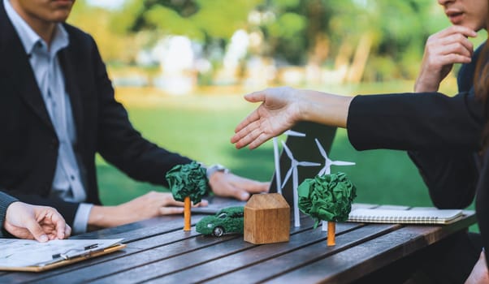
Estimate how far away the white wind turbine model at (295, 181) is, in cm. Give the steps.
Endpoints: (282, 142), (298, 227)
Physical span ~ 27.0 cm
Span in the image = sqrt((298 - 282)**2 + (227 - 142)**2) = 86 px
Focal length ~ 740 px
Distance from the camera = focal length * physical span / span in the image = 740 * 27.0 / 86 = 232.3 cm
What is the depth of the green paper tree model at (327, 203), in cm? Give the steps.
Endpoints: (297, 196), (356, 196)
Physical span ~ 14.6 cm
Span in the image = 356 - 297 = 59 px
Distance from the camera = focal length * physical span / span in the image = 740 * 14.6 / 59 = 183.1 cm
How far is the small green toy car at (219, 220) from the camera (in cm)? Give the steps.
Endpoints: (195, 225), (243, 219)
Physical span ~ 13.3 cm
Span in the image = sqrt((243 - 195)**2 + (225 - 219)**2) = 48 px
Distance from the camera = focal length * physical span / span in the image = 740 * 13.3 / 48 = 205.0 cm
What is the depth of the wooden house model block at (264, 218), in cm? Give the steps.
Endpoints: (267, 193), (267, 244)
Physical span ~ 13.3 cm
Span in the image = 244 - 193 = 51 px
Distance from the camera = focal length * physical span / span in the image = 740 * 13.3 / 51 = 193.0 cm
